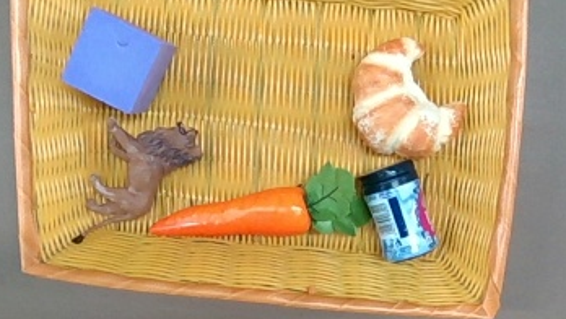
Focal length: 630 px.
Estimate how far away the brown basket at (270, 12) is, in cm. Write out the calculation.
True span: about 39.1 cm
Opposite edges: (15, 95), (520, 135)
Apparent span = sqrt((520 - 15)^2 + (135 - 95)^2) = 507 px
Depth = focal length * true span / apparent span = 630 * 39.1 / 507 = 48.6 cm
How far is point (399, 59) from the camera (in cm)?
51.1
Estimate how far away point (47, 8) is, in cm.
49.2
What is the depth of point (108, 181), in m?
0.554
